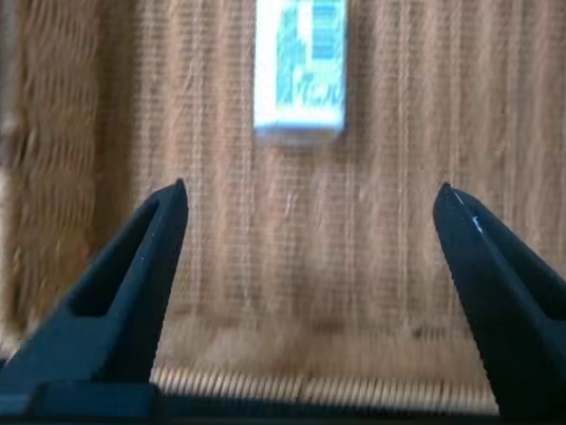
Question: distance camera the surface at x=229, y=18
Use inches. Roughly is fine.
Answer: 9 in from the camera.

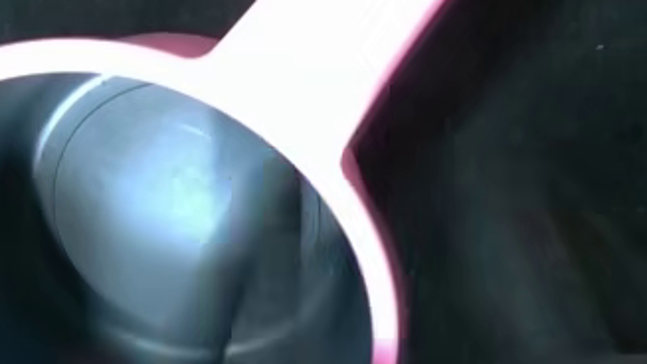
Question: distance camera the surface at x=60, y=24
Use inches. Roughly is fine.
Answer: 5 in from the camera.

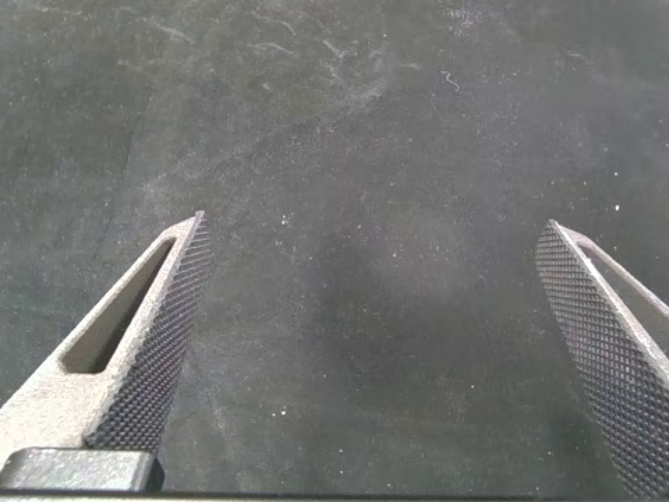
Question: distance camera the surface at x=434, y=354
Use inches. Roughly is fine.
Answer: 8 in from the camera.

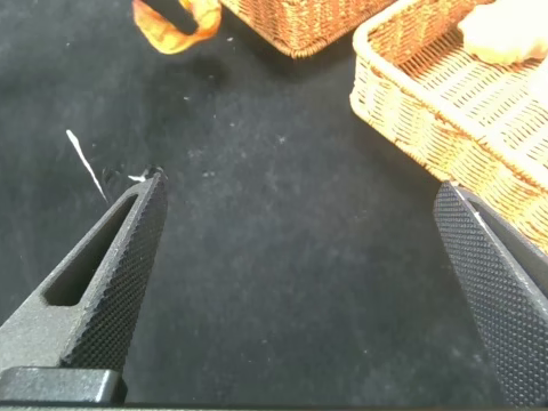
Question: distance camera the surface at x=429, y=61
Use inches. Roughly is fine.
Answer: 14 in from the camera.

